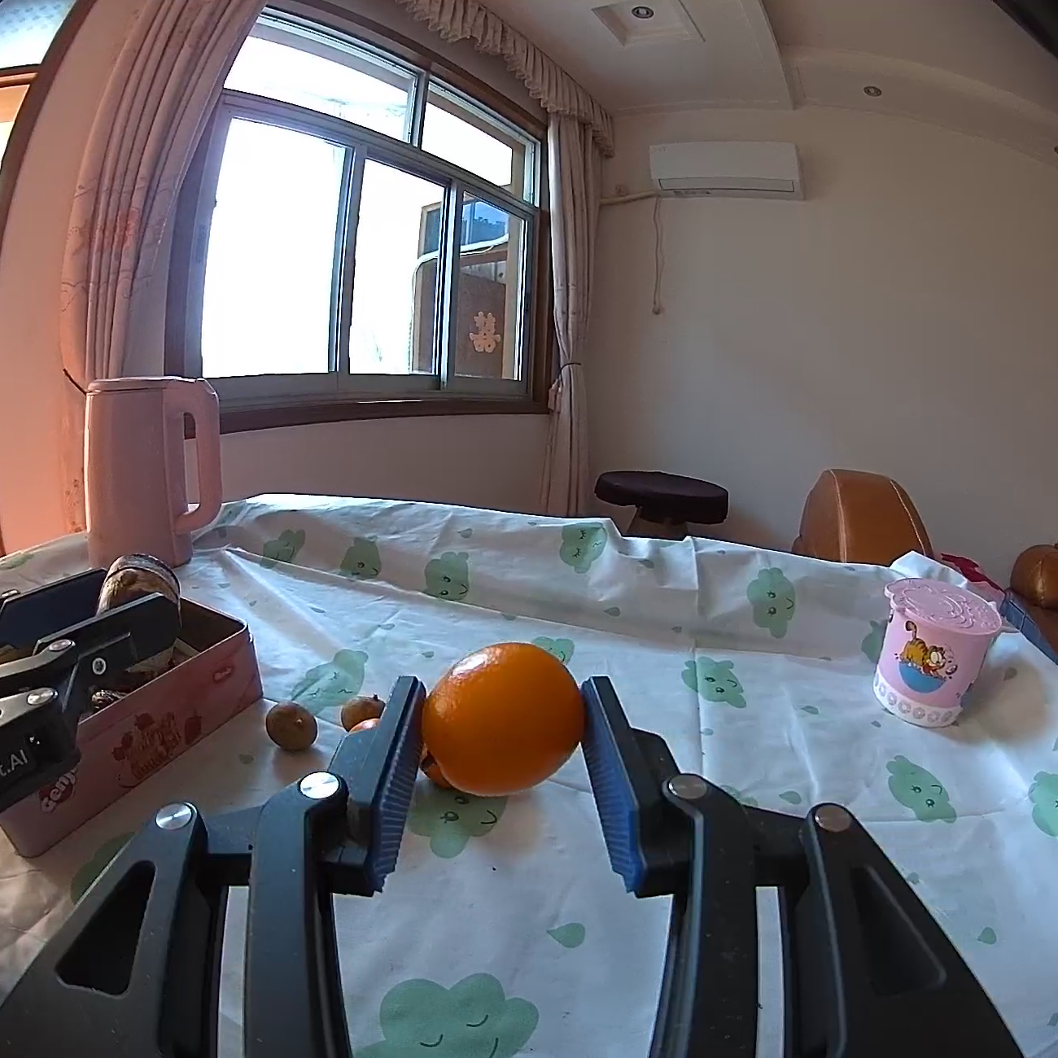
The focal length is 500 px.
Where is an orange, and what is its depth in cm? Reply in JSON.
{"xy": [503, 714], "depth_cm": 10.2}
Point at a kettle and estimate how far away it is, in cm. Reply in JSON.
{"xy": [137, 509], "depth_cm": 42.7}
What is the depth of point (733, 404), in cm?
213.3
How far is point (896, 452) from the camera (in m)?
1.71
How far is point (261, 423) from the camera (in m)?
1.23
